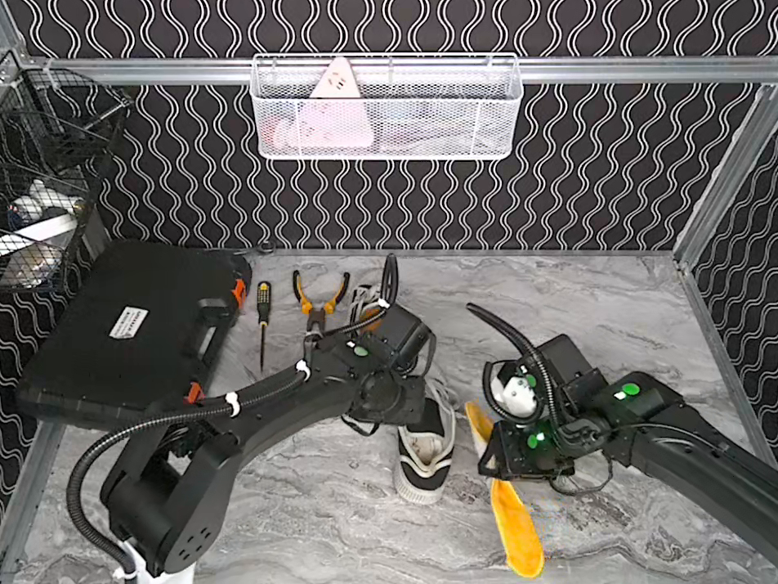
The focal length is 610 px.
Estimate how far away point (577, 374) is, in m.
0.643
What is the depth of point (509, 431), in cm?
72.4
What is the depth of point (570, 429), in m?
0.611
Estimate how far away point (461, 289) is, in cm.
118.2
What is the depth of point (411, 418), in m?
0.813
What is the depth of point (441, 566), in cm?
84.8
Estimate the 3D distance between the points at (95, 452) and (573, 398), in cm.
45.1
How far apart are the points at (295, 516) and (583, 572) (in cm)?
41.3
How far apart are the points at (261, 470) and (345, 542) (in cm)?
17.0
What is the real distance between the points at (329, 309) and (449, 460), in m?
0.370
